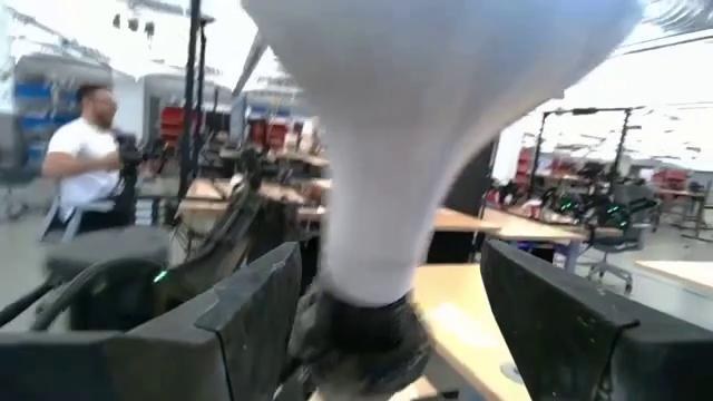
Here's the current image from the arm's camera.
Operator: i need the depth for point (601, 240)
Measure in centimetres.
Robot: roughly 268.4 centimetres
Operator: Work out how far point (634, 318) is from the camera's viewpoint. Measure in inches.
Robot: roughly 2.4 inches
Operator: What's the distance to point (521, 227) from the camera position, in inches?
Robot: roughly 91.0 inches
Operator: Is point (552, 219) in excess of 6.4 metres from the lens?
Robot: no
